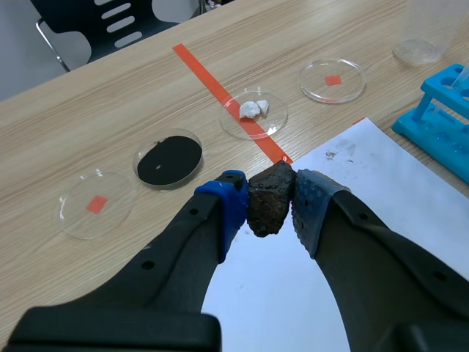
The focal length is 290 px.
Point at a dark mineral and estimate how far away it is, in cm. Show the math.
Position in the image: (271, 190)
Endpoints: (249, 198), (291, 200)
Span in pixels = sqrt((291 - 249)^2 + (200 - 198)^2) = 42 px
Actual span: about 2.1 cm
Distance = focal length * actual span / span in pixels = 290 * 2.1 / 42 = 14.5 cm
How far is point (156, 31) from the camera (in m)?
1.12
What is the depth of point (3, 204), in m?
0.36
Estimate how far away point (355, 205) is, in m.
0.10
